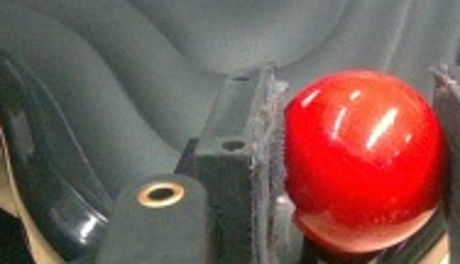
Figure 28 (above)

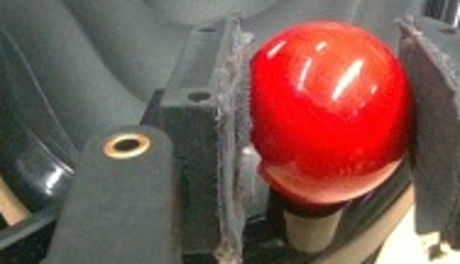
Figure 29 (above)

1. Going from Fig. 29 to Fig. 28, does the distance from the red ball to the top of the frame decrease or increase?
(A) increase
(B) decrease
A
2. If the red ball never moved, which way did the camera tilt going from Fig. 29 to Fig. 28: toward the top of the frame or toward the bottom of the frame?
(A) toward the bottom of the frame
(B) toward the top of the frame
B
